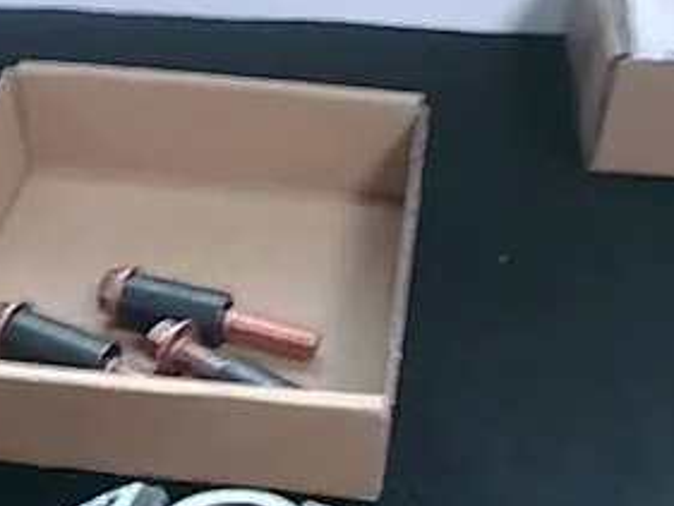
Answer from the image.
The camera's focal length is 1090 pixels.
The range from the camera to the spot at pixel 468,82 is 49.8 centimeters.
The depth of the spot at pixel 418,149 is 39.8 centimeters.
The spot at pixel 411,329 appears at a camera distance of 38.2 centimeters.
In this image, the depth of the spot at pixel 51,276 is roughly 38.6 centimeters.
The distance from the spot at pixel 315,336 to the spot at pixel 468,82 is 18.6 centimeters.
